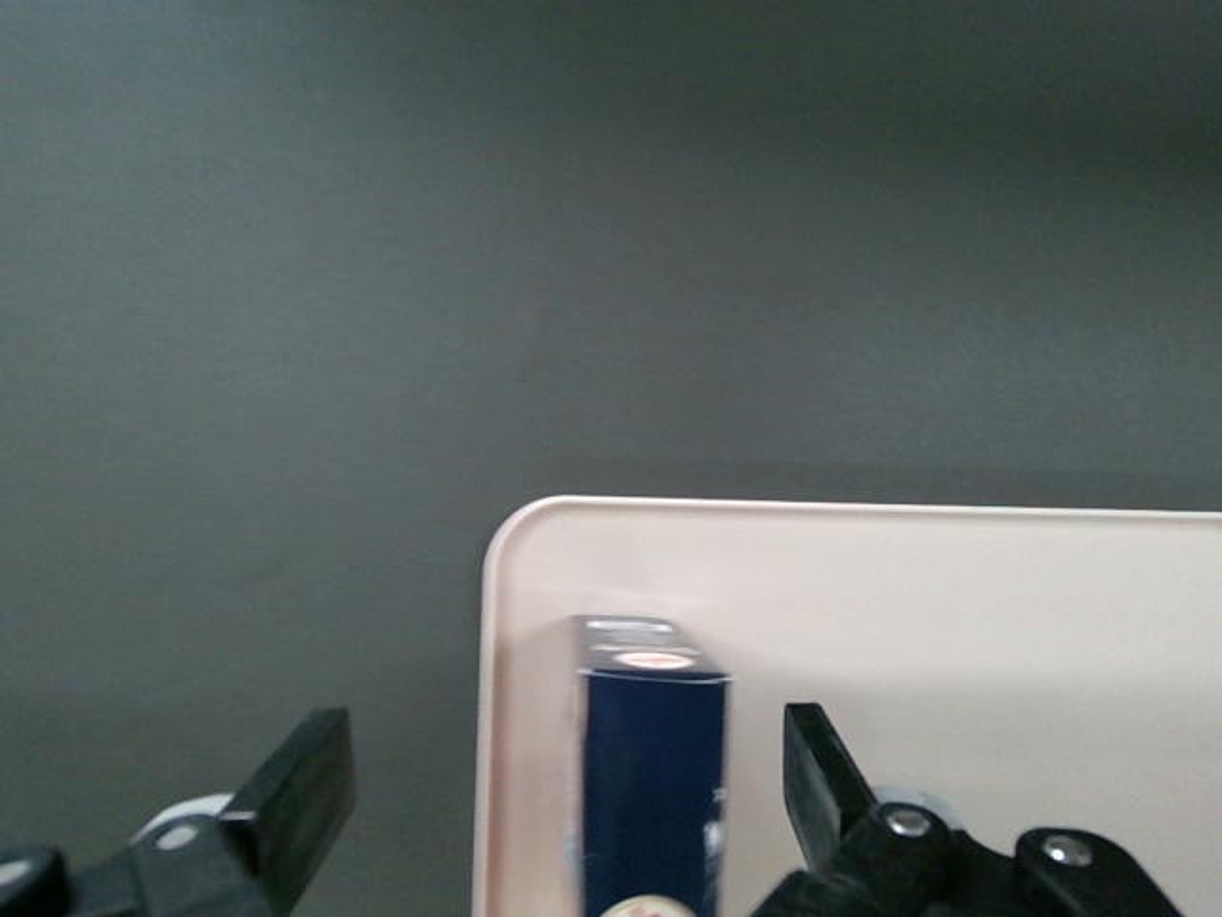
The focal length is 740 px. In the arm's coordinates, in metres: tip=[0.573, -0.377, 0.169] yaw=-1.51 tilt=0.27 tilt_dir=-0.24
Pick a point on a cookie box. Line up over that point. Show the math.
Cookie box: at (653, 786)
Spot straight below the gripper: (558, 621)
Error right in the picture ≈ 0.023 m
Error up in the picture ≈ -0.025 m
Picture right, in the arm's axes = (cos(yaw), sin(yaw)) = (cos(-1.51), sin(-1.51)) = (0.061, -0.998)
Picture up, in the arm's axes = (-sin(yaw), cos(yaw)) = (0.998, 0.061)
Move = error right × picture right + error up × picture up = 0.023 × (0.061, -0.998) + (-0.025) × (0.998, 0.061) = (-0.024, -0.024) m
New position = tip + move = (0.573, -0.377) + (-0.024, -0.024) = (0.549, -0.401) m
Distance to move = √((-0.024)² + (-0.024)²) = 0.034 m
Already lined up (within 0.02 m)? 0.034 ≥ 0.02, so no
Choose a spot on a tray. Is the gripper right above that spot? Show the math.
Tray: at (955, 612)
Spot straight below the gripper: (558, 621)
Error right in the picture ≈ 0.181 m
Error up in the picture ≈ -0.001 m
Picture right, in the arm's axes = (cos(yaw), sin(yaw)) = (cos(-1.51), sin(-1.51)) = (0.061, -0.998)
Picture up, in the arm's axes = (-sin(yaw), cos(yaw)) = (0.998, 0.061)
Move = error right × picture right + error up × picture up = 0.181 × (0.061, -0.998) + (-0.001) × (0.998, 0.061) = (0.010, -0.181) m
New position = tip + move = (0.573, -0.377) + (0.010, -0.181) = (0.583, -0.558) m
Distance to move = √(0.010² + (-0.181)²) = 0.181 m
Lined up (within 0.02 m)? 0.181 ≥ 0.02, so no
